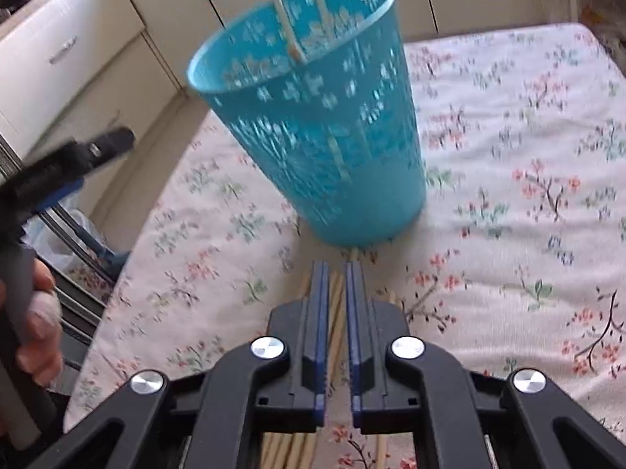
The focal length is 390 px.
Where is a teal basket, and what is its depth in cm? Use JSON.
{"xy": [329, 128], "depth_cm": 19.3}
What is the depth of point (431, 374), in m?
0.071
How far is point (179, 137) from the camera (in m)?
1.418
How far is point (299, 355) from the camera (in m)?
0.082
